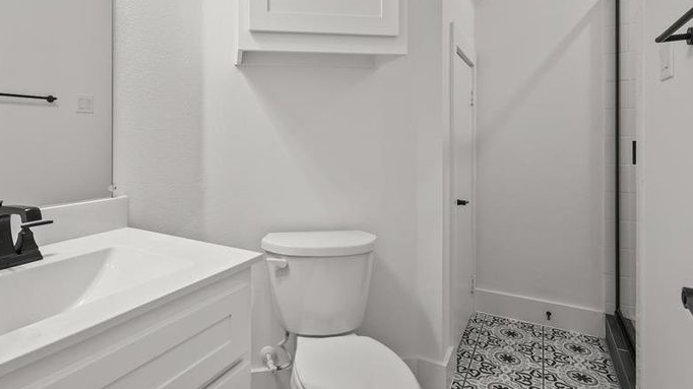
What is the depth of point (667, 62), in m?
1.175
